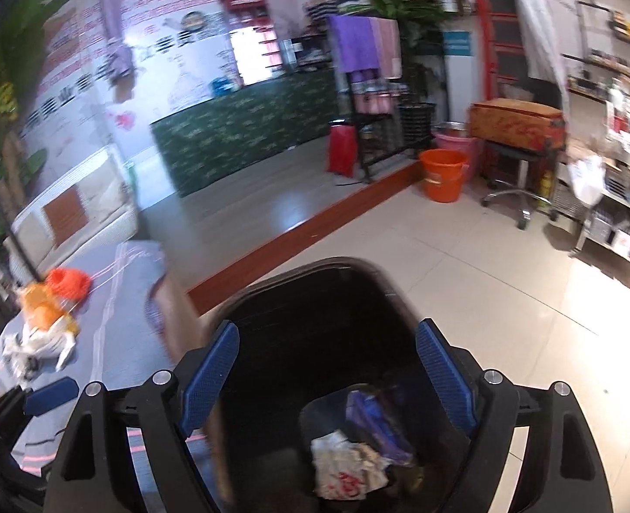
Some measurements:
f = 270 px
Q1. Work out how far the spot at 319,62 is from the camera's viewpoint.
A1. 2.33 m

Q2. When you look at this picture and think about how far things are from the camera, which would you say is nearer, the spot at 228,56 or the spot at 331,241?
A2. The spot at 331,241

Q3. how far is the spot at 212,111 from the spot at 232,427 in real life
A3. 2.40 m

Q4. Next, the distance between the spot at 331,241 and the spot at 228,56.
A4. 2.33 m

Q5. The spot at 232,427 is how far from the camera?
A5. 0.23 m

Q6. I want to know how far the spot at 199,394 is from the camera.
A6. 0.07 m

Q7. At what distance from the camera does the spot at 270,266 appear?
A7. 1.31 m

